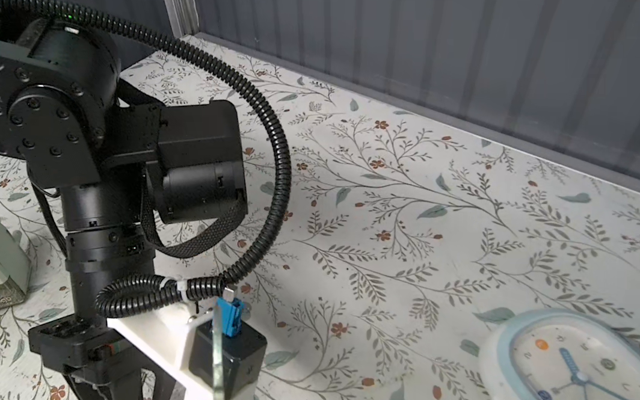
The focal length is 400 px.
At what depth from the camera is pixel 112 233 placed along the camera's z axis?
0.230m

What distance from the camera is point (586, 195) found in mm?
486

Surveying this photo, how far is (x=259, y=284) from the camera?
41.0 centimetres

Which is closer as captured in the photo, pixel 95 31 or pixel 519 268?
pixel 95 31

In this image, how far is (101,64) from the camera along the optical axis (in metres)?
0.202

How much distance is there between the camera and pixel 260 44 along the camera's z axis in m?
0.783

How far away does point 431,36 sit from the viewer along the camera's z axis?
0.574 metres

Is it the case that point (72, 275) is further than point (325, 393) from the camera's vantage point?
No

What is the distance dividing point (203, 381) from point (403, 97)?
533 millimetres

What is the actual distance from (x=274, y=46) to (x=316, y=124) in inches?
10.01

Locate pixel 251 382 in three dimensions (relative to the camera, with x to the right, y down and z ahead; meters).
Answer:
(-0.038, 0.091, 0.213)

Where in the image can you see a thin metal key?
[218, 366]

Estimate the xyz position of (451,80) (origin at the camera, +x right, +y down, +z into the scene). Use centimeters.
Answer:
(16.4, -14.8, 59.3)

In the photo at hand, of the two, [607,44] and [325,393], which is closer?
[325,393]

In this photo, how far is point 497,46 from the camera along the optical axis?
1.756 ft

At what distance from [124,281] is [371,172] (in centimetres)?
35.5

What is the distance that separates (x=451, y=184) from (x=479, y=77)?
15.3cm

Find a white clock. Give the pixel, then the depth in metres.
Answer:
(583, 396), 0.317 metres

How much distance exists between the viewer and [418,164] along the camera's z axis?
526 millimetres
